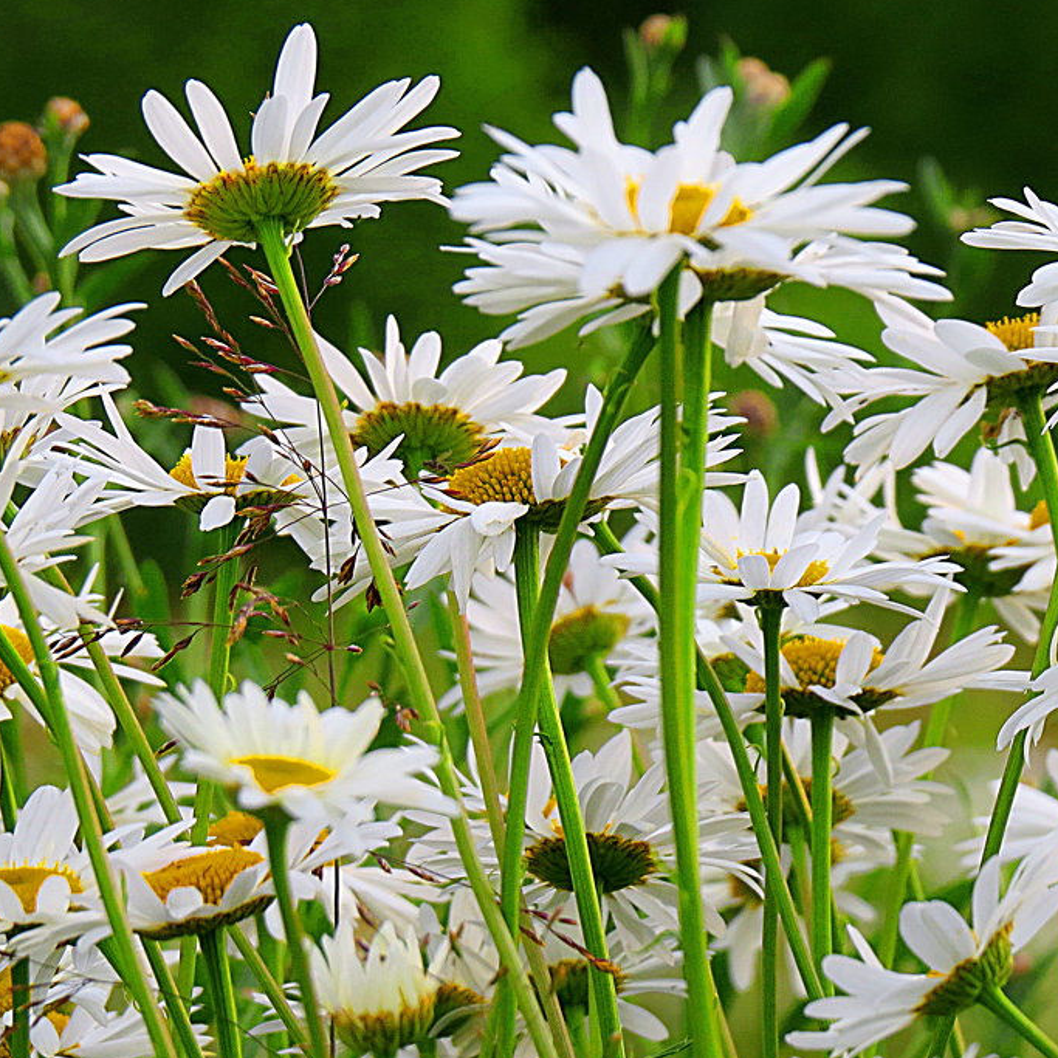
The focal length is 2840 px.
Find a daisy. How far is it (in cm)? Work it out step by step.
Position in the image: (660, 211)
Edges: (459, 219), (905, 219)
Size in the image = 905 - 459 = 446 px
Real size ≈ 4.7 cm
Distance from the camera = focal length × real size / size in the image = 2840 × 4.7 / 446 = 29.9 cm
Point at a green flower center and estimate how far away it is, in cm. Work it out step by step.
Position in the image: (261, 200)
Edges: (183, 212), (341, 186)
Size in the image = √((341 - 183)² + (212 - 186)²) = 160 px
Real size ≈ 2.0 cm
Distance from the camera = focal length × real size / size in the image = 2840 × 2.0 / 160 = 35.5 cm
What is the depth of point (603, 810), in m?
0.38
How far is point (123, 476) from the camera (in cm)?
38.1
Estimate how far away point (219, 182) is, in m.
0.35
